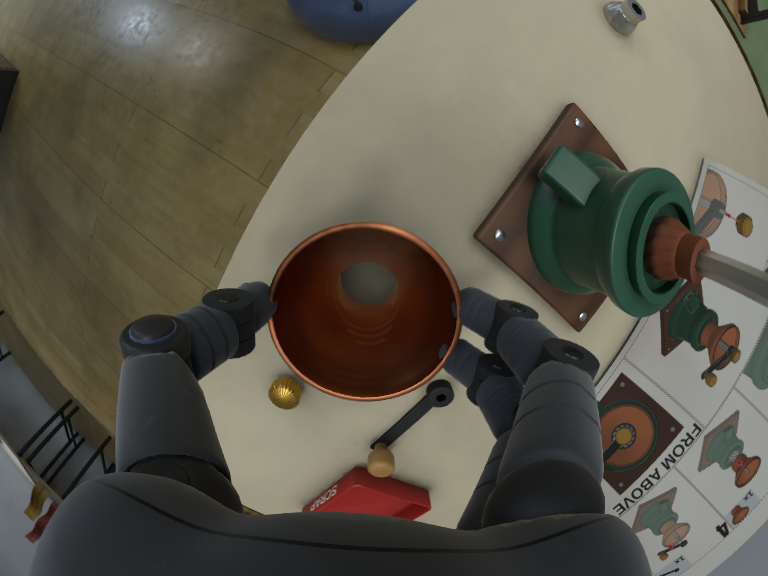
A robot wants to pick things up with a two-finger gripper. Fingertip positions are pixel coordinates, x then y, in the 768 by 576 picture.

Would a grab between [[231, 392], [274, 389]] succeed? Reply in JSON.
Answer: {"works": false, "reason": "finger_hits_object"}

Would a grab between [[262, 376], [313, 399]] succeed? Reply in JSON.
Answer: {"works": true}

